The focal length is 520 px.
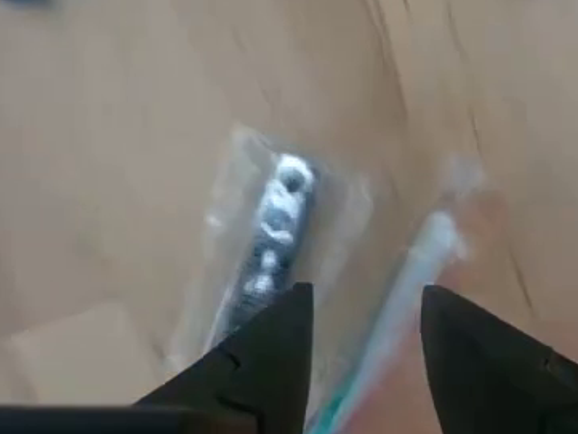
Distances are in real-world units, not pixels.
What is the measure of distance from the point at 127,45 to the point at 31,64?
0.092 ft

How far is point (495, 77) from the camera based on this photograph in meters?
0.11

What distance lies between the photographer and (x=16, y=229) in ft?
0.49

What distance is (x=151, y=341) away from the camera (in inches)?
5.75

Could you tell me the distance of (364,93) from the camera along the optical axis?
12.2cm

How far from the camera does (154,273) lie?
14.2 cm

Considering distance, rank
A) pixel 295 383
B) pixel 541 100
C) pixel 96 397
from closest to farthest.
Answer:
pixel 295 383 < pixel 541 100 < pixel 96 397

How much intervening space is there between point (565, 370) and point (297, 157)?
7.9cm

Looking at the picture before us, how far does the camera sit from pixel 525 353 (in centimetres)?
7.1

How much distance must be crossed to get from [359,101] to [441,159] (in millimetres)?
24

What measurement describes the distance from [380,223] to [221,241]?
0.135 feet

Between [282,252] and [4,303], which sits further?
[4,303]

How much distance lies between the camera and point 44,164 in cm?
14.5

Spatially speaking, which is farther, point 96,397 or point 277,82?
point 96,397

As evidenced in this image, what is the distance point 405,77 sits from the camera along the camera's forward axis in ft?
0.39

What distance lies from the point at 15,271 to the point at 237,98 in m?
0.08

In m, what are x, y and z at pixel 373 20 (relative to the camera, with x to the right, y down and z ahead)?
(0.020, -0.046, 0.119)

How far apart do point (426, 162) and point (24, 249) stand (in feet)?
0.37

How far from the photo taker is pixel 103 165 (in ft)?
0.46

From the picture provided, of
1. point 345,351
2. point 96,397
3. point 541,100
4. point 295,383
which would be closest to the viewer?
point 295,383

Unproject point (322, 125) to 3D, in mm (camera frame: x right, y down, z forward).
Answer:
(8, -22, 125)

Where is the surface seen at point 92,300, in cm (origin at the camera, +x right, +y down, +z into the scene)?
(-5.4, 2.3, 14.8)

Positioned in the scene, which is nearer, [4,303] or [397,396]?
[397,396]
